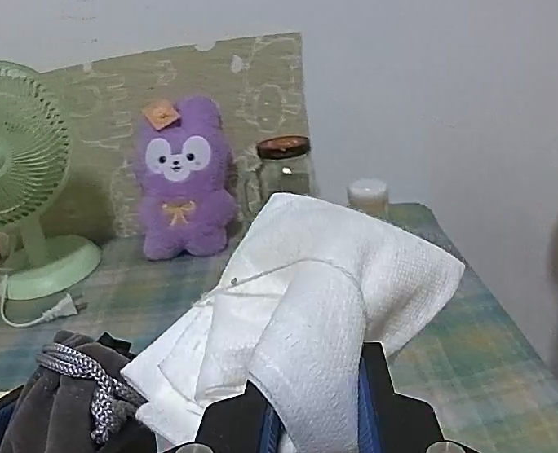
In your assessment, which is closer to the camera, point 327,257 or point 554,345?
point 327,257

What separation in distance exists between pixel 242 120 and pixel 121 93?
19.1cm

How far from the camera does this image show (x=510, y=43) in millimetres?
699

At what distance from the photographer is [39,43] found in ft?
2.21

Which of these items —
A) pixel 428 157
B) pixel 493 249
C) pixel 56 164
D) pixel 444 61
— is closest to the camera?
pixel 56 164

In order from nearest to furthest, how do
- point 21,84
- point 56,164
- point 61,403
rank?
point 61,403, point 21,84, point 56,164

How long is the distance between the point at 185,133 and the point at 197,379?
23.32 inches

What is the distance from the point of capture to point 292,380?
101 millimetres

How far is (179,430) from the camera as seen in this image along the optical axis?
0.12 metres

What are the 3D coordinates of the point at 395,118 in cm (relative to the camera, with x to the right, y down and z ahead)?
(17.7, -16.6, 74.5)

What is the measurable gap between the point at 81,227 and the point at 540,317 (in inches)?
34.73

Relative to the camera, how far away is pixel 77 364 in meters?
0.14

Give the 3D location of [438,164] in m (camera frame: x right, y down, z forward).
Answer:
(0.255, -0.100, 0.777)

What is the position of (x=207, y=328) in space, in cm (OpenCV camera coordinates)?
(-2.0, 2.9, 13.9)

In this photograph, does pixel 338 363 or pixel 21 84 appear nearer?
pixel 338 363

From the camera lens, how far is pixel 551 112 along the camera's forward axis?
2.444ft

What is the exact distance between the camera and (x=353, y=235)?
0.14 metres

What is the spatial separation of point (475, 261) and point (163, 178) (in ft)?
1.80

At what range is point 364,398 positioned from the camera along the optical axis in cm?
9.8

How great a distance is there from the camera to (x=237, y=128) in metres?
0.74

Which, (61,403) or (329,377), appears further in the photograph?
(61,403)

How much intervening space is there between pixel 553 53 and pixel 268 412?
825mm

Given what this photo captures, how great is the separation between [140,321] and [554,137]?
2.340 feet
